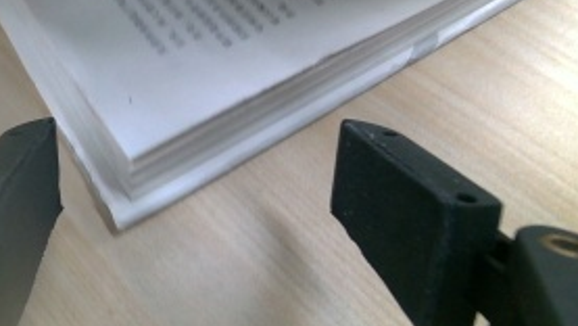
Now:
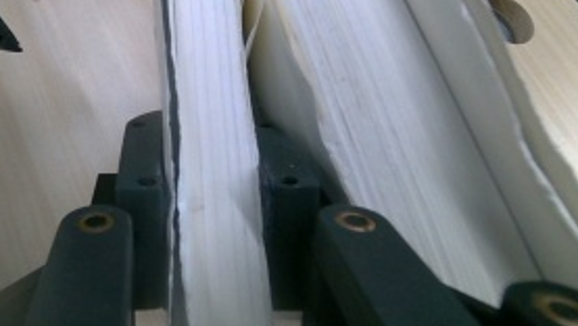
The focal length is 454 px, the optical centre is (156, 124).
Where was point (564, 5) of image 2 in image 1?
out of view
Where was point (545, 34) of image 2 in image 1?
out of view
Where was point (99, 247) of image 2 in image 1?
on the gripper
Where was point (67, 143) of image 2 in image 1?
out of view
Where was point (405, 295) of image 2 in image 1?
on the gripper
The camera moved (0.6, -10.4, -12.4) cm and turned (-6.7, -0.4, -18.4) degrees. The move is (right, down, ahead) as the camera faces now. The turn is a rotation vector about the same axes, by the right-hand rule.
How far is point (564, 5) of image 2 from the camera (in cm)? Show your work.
Same point in image 1: out of view, so can't triangulate
Estimated depth ~ 40.2 cm
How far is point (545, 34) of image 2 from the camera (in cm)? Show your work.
Same point in image 1: out of view, so can't triangulate
Estimated depth ~ 38.5 cm
